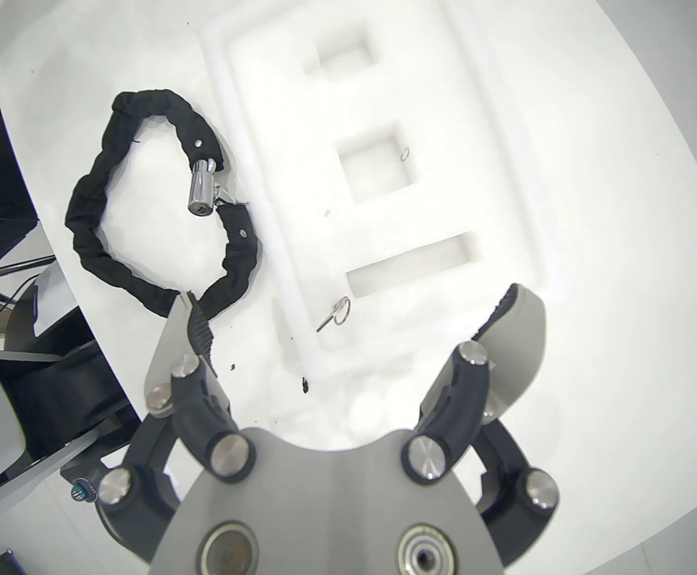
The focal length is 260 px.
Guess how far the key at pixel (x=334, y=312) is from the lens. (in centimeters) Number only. 20.8
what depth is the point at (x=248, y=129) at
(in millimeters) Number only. 208
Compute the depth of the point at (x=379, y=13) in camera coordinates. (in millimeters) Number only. 201
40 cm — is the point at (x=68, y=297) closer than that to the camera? No.
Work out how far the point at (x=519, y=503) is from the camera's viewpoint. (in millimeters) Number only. 61
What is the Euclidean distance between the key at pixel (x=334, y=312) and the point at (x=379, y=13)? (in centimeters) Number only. 25.0
